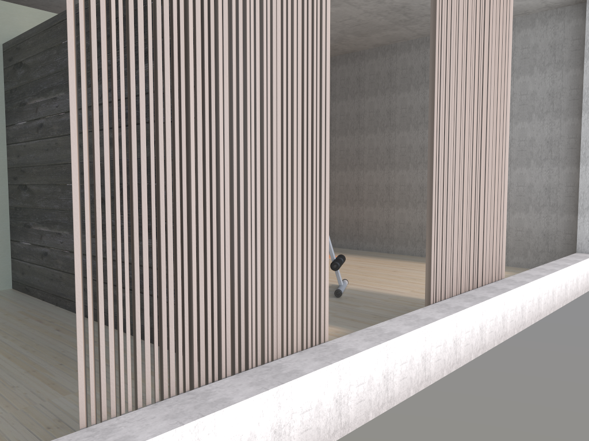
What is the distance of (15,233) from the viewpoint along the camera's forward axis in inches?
175

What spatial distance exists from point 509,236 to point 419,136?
1.67 m

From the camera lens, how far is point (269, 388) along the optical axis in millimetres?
1694

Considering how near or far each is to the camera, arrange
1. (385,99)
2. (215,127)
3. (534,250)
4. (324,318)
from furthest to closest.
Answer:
(385,99) → (534,250) → (324,318) → (215,127)

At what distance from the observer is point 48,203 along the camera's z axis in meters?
3.93

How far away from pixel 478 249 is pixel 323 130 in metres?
1.74

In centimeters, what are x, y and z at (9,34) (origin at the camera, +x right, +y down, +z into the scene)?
(-249, -162, 445)

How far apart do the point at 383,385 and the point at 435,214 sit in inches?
43.8

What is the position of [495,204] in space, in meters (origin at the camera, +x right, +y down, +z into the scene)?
(1.39, -0.11, 3.53)

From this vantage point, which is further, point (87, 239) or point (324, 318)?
point (324, 318)

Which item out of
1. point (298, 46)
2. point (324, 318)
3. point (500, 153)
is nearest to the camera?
point (298, 46)

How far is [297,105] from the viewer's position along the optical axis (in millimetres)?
2031

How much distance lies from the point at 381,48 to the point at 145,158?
5.88 m

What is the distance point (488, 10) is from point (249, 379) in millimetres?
2816

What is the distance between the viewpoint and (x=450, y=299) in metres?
3.00

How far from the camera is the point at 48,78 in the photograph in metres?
3.80

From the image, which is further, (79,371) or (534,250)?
(534,250)

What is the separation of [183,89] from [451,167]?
1898mm

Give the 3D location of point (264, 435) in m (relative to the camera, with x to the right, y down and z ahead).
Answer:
(-0.10, 0.71, 1.68)

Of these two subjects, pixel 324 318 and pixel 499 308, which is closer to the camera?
pixel 324 318

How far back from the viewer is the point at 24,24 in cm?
453

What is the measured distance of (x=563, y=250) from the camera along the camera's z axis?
17.7 ft

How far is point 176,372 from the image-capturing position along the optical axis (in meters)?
1.71
